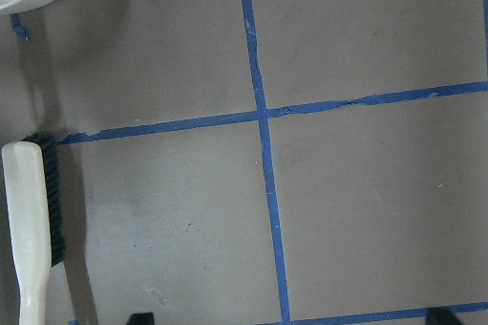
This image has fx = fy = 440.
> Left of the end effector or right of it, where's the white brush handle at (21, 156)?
Left
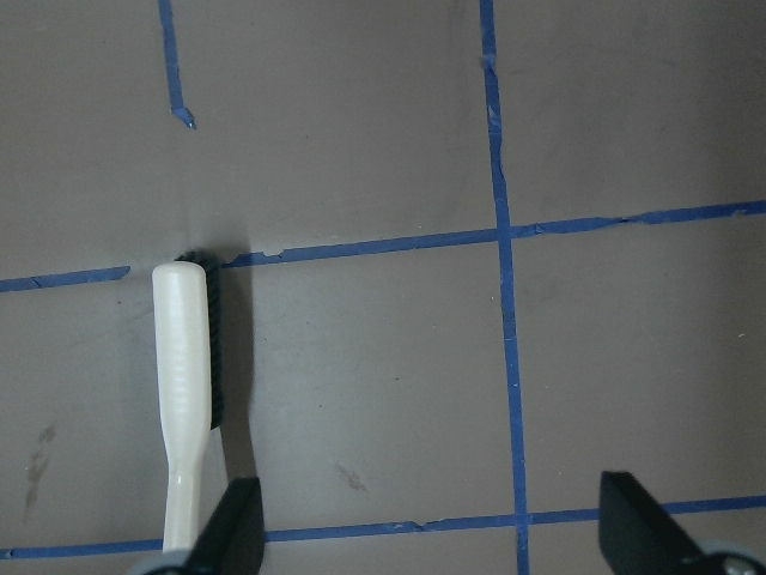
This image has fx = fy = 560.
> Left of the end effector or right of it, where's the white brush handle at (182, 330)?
Left
